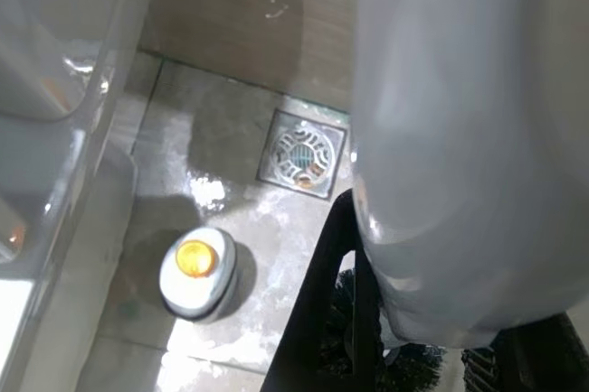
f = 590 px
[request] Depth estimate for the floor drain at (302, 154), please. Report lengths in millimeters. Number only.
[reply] 777
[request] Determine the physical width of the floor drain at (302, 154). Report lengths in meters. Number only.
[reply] 0.096
